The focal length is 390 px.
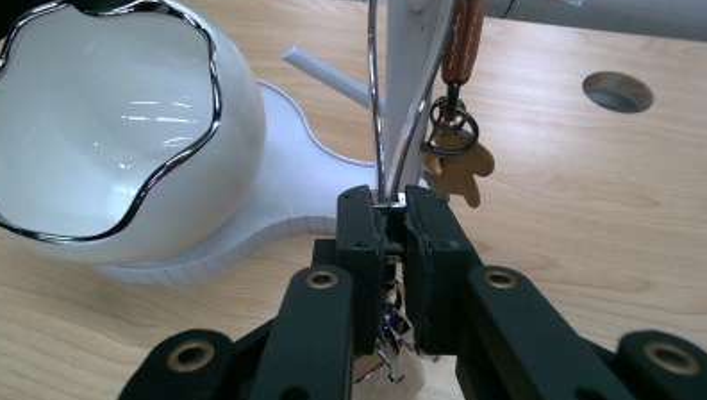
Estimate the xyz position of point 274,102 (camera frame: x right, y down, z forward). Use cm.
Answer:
(-5.7, -7.0, 27.9)

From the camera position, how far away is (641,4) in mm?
1581

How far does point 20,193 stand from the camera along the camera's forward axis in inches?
7.32

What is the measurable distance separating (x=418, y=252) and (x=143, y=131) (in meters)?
0.20

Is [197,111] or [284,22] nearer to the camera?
[197,111]

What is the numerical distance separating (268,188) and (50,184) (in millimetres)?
113

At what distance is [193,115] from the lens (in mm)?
217

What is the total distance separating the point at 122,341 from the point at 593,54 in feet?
1.29

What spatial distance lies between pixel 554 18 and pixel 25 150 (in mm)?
1801

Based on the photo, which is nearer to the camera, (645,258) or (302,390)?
(302,390)

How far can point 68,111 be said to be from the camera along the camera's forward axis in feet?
0.71

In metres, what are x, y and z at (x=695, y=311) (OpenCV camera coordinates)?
(0.172, 0.056, 0.193)

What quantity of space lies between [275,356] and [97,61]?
0.22 m

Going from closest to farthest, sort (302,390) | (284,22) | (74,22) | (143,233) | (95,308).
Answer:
(302,390)
(143,233)
(74,22)
(95,308)
(284,22)

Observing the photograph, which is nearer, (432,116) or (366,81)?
(432,116)

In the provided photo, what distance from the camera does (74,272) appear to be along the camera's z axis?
0.725 feet

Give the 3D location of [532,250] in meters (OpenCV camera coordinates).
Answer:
(0.101, 0.029, 0.217)

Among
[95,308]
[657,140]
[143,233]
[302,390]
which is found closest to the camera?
[302,390]

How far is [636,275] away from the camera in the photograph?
0.21 m

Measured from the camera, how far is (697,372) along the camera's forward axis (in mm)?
53

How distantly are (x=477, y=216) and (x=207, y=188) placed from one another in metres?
0.15

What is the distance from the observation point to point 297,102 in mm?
293

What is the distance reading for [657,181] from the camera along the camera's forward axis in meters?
0.24
